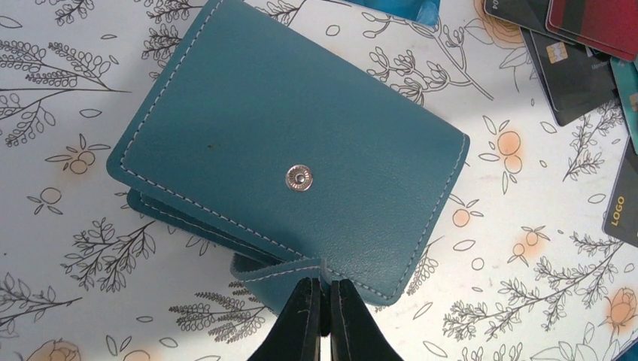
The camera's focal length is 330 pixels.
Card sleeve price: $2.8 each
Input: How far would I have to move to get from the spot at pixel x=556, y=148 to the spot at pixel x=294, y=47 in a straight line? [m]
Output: 0.135 meters
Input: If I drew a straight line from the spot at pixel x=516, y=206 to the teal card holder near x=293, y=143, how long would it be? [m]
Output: 0.113 meters
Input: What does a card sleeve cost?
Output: $2.8 each
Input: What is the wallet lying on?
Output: The wallet is on a white surface printed with plants and flowers.
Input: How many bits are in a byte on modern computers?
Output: Eight bits
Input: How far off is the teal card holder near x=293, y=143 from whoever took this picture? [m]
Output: 0.105 meters
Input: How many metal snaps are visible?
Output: There is one metal snap visible.
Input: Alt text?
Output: A black gripper reaches toward the strap of an open teal wallet on a floral-patterned surface, with cards nearby.
